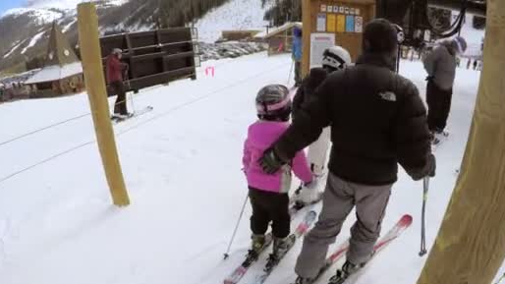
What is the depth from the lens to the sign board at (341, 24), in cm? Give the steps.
Edge pixels: (341, 14), (340, 32)
True size parallel to the image plane ≈ 28.9 cm
Size in the image = √((341 − 340)² + (32 − 14)²) = 18 px
Focal length ≈ 360 px
Distance = focal length × true size ÷ size in the image = 360 × 28.9 ÷ 18 = 578.0 cm
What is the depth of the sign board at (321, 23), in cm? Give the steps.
Edge pixels: (321, 13), (321, 31)
True size parallel to the image plane ≈ 28.7 cm
Size in the image = 31 − 13 = 18 px
Distance = focal length × true size ÷ size in the image = 360 × 28.7 ÷ 18 = 574.0 cm
